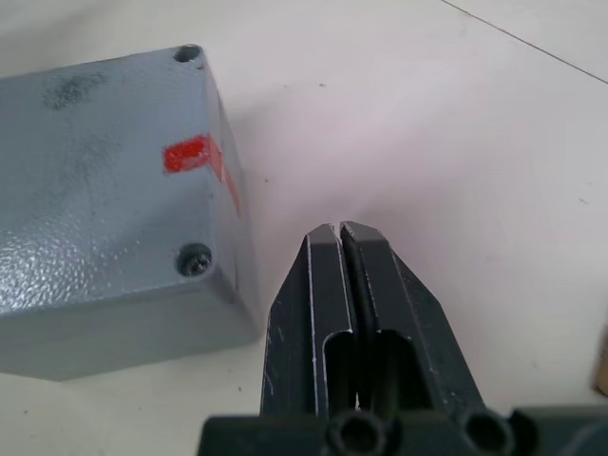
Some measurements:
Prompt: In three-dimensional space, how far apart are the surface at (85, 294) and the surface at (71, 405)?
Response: 53 mm.

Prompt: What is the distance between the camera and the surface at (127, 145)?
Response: 90 mm.

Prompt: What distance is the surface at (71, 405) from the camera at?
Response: 102 mm.

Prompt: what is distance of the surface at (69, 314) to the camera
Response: 74 mm.

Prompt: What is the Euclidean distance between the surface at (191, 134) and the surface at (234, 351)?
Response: 62 mm.

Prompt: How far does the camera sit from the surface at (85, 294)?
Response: 71 mm.

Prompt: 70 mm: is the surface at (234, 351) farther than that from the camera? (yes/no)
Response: Yes.

